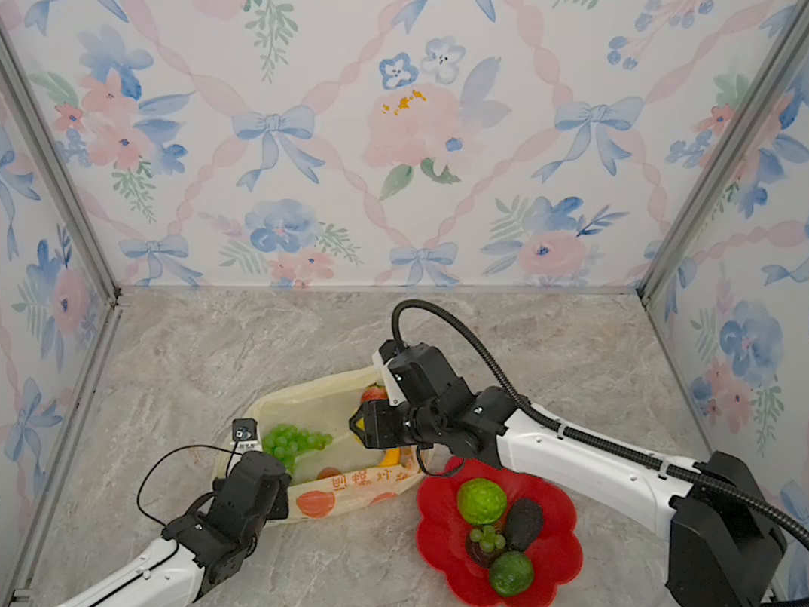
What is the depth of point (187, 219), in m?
1.127
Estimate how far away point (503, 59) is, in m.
0.900
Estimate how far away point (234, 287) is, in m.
1.241
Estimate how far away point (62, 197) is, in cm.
104.1
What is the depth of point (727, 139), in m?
0.972
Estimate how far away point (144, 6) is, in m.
0.834
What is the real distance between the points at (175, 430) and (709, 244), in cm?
105.9
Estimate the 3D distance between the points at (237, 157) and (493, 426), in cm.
69.9
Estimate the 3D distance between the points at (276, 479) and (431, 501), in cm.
33.9
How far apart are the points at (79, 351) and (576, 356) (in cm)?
100.9
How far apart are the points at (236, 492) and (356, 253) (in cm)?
67.8
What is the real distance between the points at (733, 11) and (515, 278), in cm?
57.7
